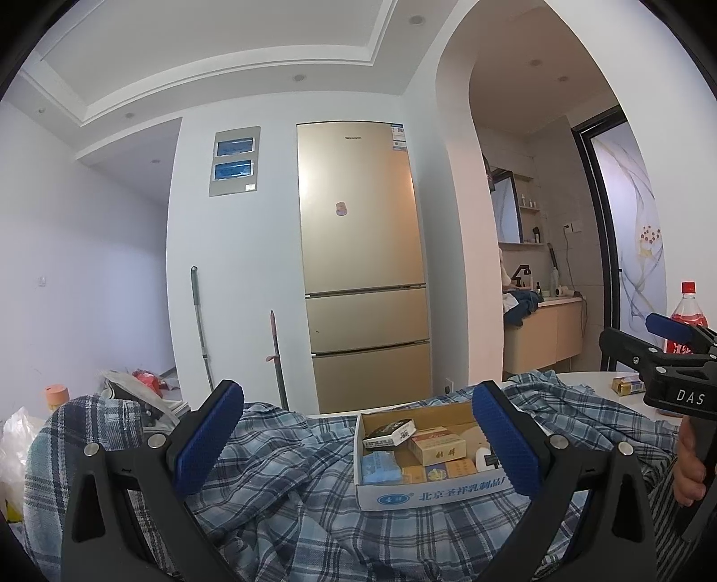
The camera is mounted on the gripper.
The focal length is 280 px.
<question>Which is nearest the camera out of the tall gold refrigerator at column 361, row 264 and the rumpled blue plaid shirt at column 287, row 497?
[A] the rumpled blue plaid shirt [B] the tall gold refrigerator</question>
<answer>A</answer>
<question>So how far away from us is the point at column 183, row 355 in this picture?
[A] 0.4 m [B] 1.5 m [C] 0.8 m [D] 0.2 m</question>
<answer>B</answer>
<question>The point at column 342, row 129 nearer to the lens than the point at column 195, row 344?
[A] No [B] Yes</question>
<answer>B</answer>
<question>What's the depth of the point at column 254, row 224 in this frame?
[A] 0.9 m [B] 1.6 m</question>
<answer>B</answer>
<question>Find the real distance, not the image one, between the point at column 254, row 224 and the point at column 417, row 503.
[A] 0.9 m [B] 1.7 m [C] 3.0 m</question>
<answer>B</answer>
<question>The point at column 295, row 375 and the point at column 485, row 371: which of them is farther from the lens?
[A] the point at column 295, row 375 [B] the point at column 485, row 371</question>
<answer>A</answer>
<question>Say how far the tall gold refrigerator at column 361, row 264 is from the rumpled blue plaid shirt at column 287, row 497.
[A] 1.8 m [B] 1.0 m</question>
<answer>B</answer>
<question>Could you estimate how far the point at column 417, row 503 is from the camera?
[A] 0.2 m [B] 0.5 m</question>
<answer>A</answer>
